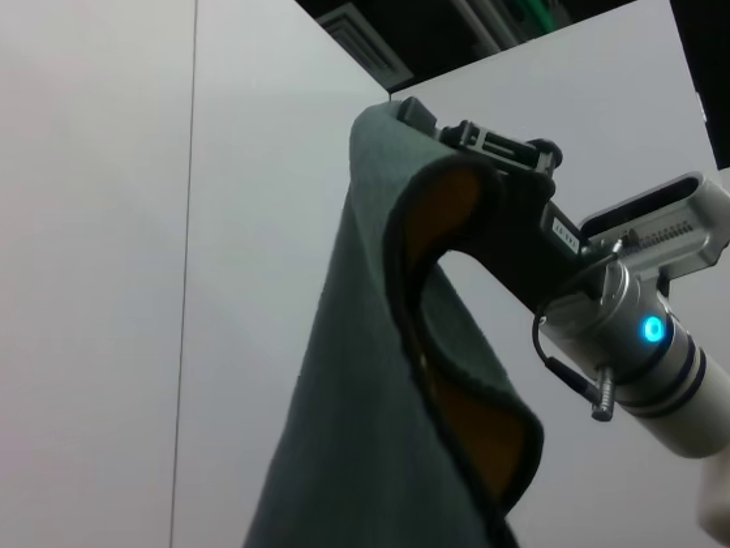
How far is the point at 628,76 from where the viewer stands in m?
0.993

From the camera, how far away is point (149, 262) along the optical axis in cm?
65.2

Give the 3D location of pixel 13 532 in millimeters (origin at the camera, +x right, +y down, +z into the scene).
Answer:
(-215, 159, 490)

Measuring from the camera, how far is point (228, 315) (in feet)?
2.373

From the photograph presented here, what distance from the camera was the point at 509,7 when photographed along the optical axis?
2799 millimetres

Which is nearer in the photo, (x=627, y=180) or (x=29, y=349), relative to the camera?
(x=29, y=349)

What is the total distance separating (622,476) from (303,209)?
44.3cm

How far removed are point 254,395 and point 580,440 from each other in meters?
0.371

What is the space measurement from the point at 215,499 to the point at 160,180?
0.898ft

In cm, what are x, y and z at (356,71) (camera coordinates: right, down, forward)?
(-1.2, -27.7, 108.8)

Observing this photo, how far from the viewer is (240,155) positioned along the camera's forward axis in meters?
0.807

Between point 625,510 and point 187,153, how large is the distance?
0.564m

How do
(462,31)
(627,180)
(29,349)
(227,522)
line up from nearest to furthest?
(29,349) < (227,522) < (627,180) < (462,31)

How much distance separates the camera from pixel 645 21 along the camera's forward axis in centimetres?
100.9

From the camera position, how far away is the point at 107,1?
69.1 cm

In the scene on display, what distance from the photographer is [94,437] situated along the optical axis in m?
0.560

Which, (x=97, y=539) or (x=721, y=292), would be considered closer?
(x=97, y=539)
